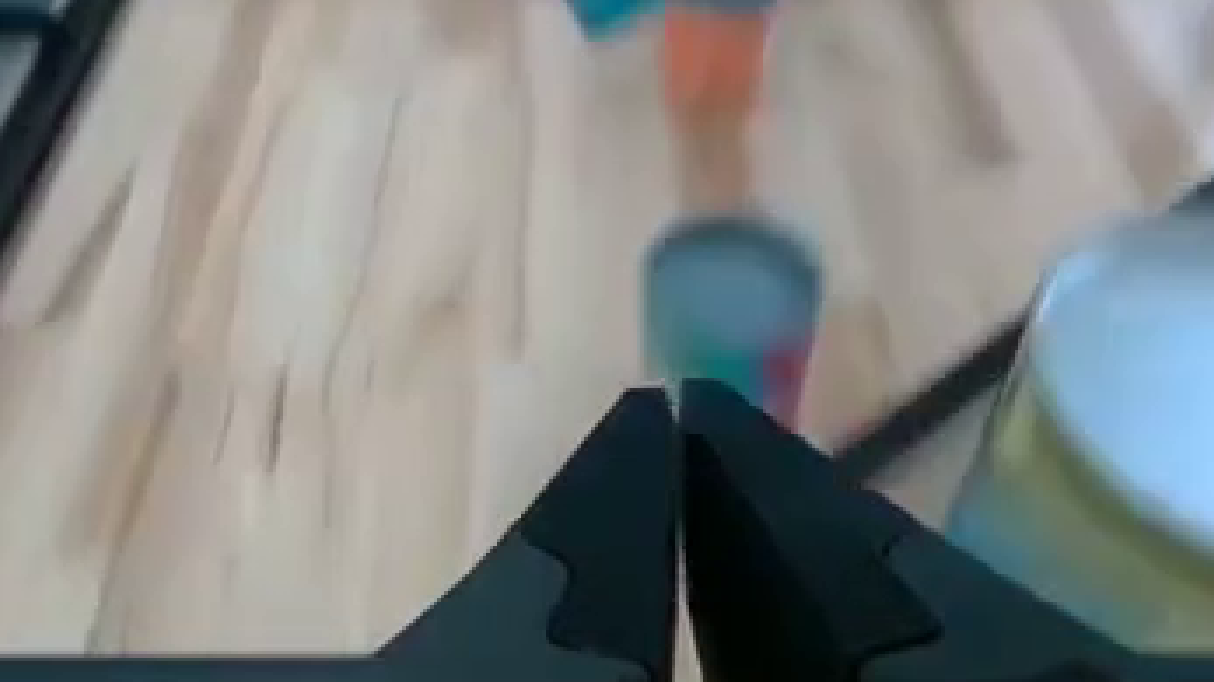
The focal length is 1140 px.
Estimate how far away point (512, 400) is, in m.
0.472
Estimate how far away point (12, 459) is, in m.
0.456
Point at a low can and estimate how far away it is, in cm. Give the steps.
Location: (736, 288)
Edge pixels: (647, 293), (814, 331)
Span in pixels = √((814 - 647)² + (331 - 293)²) = 171 px
Physical span ≈ 5.9 cm
Distance from the camera = focal length × physical span / span in pixels = 1140 × 5.9 / 171 = 39.3 cm
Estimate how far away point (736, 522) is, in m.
0.081
